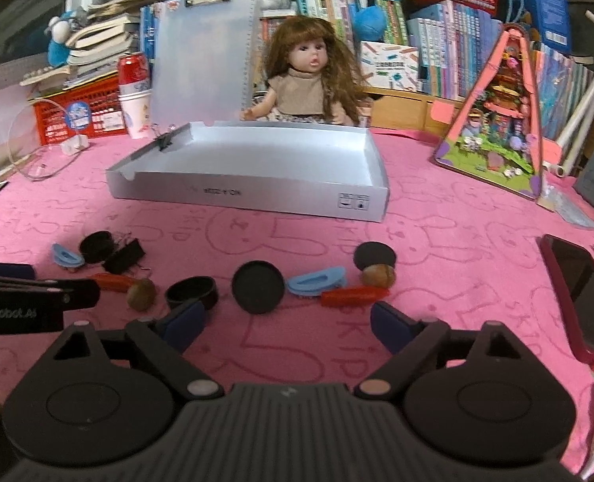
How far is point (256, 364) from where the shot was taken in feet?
0.489

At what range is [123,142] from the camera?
50.5 centimetres

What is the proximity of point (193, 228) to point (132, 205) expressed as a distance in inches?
3.78

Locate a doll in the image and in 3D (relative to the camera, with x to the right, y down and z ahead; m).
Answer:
(313, 79), at (0.030, -0.277, 0.453)

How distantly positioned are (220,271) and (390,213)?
0.577 feet

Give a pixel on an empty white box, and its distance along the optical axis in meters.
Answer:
[254, 202], 0.271 meters

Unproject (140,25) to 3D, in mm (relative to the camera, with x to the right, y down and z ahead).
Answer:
(-349, -482, 457)

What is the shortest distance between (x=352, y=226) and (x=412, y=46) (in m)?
0.501

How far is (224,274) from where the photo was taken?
0.205 metres

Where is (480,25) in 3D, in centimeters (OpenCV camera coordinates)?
(40.6, -46.6, 41.7)

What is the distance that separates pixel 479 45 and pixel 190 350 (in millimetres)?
734

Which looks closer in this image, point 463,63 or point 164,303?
point 164,303

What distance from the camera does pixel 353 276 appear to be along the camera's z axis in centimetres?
21.0

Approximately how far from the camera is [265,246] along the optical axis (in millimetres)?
235

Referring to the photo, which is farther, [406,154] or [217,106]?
[217,106]

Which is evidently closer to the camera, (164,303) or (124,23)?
(164,303)

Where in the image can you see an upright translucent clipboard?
(202, 59)

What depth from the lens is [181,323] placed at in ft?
0.334

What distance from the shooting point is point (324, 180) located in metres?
0.338

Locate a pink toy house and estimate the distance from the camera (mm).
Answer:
(499, 119), 330 mm

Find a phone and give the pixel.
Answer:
(579, 293)

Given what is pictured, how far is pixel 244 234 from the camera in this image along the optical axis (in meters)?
0.246

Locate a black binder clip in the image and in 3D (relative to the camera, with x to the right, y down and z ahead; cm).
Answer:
(124,256), at (-13.2, 1.3, 19.8)
